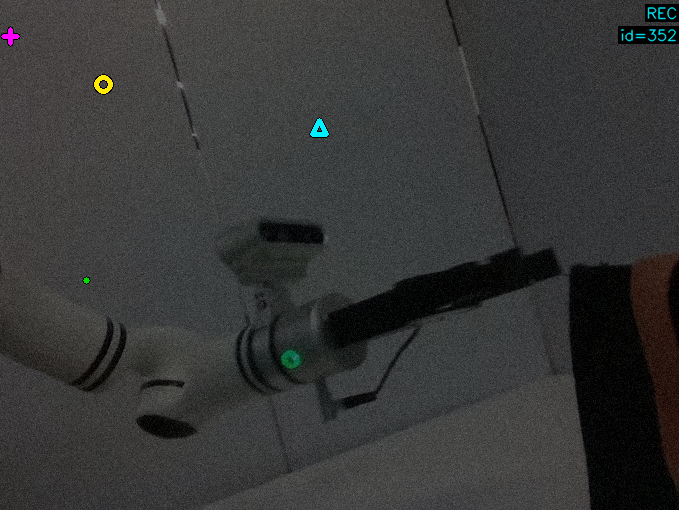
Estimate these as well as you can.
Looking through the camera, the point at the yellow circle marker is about 0.813 meters away.
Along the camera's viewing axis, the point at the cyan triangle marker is 0.866 meters out.
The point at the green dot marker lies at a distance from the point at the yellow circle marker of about 0.246 meters.
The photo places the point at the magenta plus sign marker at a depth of 0.791 meters.
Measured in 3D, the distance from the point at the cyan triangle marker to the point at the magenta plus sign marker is 0.393 meters.
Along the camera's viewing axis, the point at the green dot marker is 0.794 meters out.
